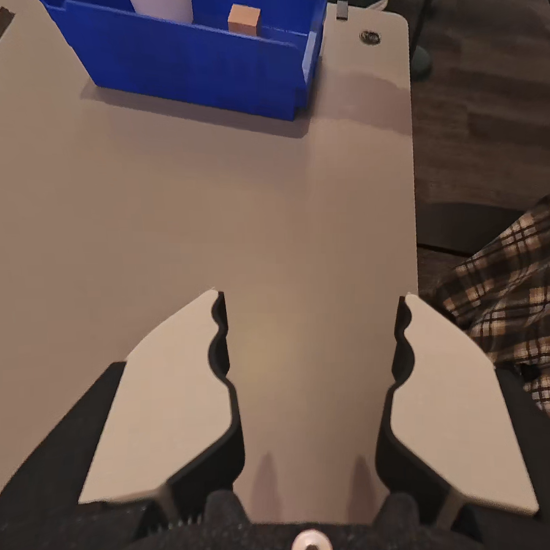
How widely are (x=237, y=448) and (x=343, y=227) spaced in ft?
1.206

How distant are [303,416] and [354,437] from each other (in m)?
0.052

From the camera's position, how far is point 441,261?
1.218m

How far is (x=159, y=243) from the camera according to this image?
0.404m

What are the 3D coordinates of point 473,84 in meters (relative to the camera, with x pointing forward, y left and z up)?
(1.706, -0.987, 0.925)

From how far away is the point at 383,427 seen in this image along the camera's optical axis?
2.72 inches

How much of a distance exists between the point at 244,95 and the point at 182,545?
50.2cm

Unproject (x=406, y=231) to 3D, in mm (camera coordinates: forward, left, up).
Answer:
(408, -162, 51)

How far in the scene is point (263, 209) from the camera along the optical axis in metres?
0.425

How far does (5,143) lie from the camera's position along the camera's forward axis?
1.551 feet

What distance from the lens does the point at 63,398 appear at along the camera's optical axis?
0.325m

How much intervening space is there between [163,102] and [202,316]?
18.89 inches

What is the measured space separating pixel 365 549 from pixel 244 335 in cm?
31.0

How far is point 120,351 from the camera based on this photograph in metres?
0.345

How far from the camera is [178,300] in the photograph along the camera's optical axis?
1.215 ft

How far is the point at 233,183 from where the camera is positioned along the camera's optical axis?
0.444 m

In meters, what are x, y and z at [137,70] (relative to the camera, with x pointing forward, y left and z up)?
(0.481, 0.163, 0.245)
